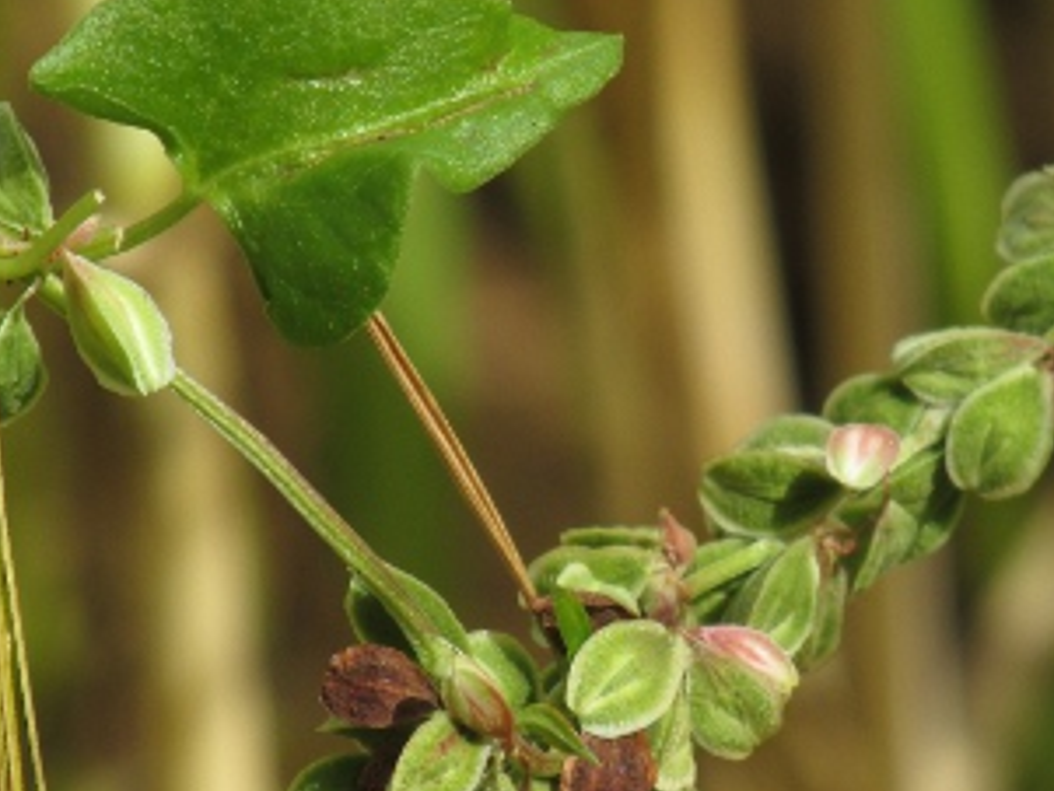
Tell me the distance between the camera and the purple-tinged flower bud seen at (117, 330). (in centimetres) Digits only. 10.6
distance from camera to the green leaf seen at (320, 106), in centimetres? Digits only. 11.0
